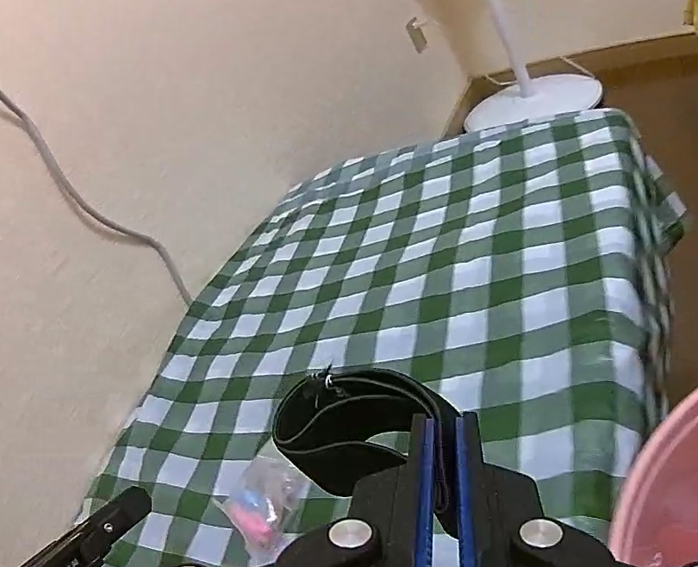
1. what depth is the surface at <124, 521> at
Roughly 25.9 cm from the viewpoint.
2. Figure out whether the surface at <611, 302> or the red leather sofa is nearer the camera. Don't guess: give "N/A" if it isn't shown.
N/A
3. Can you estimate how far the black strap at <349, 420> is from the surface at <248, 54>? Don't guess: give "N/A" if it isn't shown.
Roughly 73.9 cm.
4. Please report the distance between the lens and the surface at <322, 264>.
About 56.6 cm from the camera.
